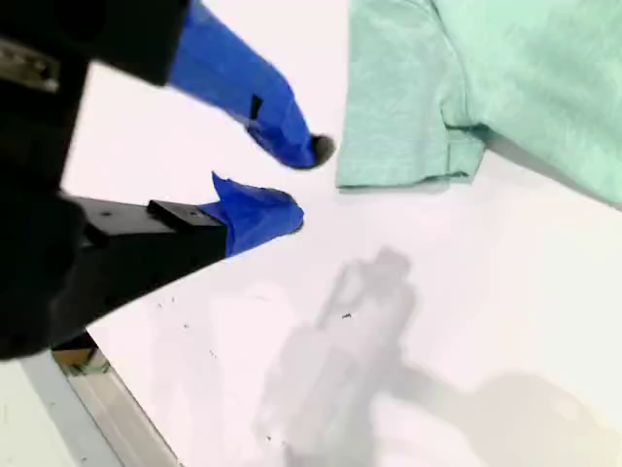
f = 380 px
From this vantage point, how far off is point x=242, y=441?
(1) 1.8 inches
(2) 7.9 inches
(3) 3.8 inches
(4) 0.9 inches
(2)
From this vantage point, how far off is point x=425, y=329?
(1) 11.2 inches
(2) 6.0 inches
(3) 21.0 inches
(2)
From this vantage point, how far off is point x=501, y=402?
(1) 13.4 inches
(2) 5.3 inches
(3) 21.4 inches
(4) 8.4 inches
(2)
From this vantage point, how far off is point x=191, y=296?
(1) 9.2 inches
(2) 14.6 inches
(1)
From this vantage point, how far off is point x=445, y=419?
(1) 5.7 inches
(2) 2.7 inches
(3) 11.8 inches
(1)
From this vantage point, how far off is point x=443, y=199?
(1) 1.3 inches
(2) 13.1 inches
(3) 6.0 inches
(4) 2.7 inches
(3)
